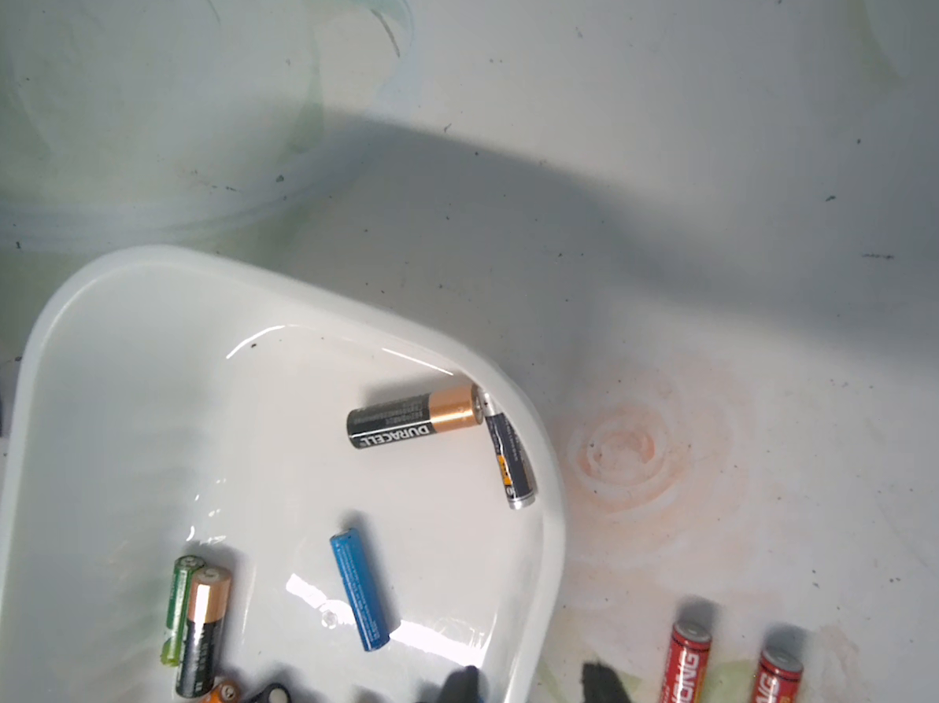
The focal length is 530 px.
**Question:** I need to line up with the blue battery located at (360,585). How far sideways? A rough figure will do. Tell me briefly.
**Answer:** 59mm to the left.

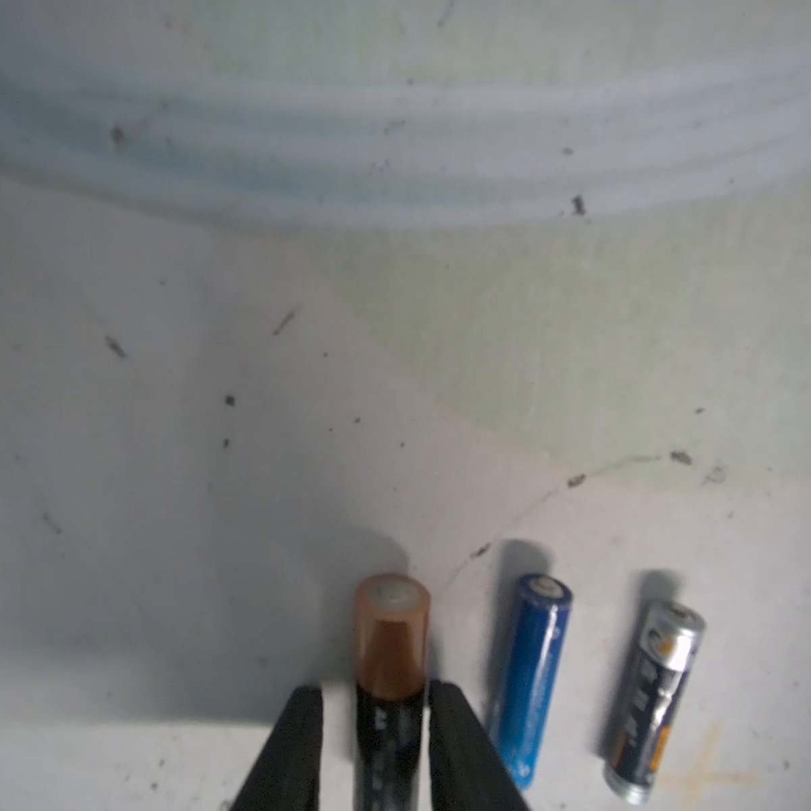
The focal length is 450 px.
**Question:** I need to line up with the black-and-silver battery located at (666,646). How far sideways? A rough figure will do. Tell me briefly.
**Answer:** 57mm to the right.

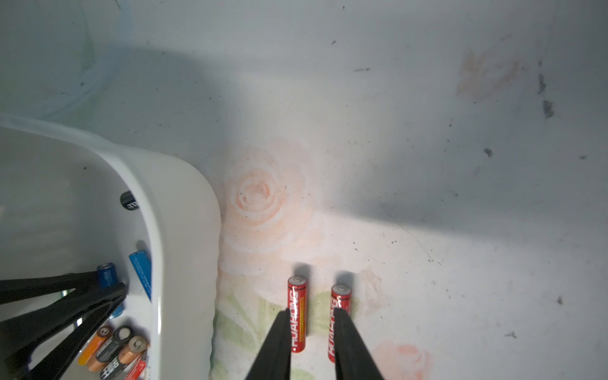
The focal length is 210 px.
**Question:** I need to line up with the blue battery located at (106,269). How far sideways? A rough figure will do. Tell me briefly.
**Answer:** 168mm to the left.

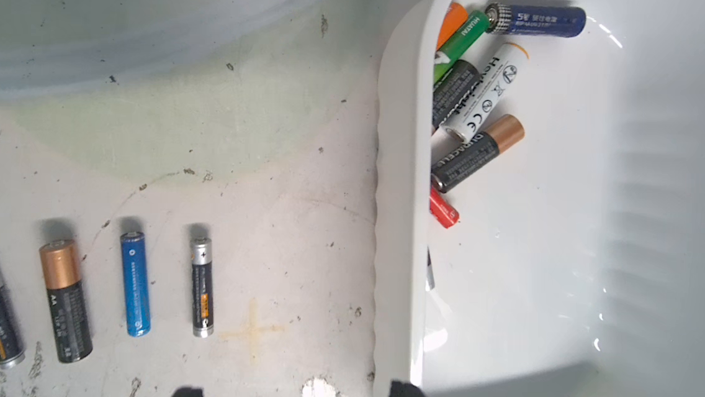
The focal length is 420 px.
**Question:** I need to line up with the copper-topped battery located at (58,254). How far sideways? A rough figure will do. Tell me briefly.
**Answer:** 100mm to the left.

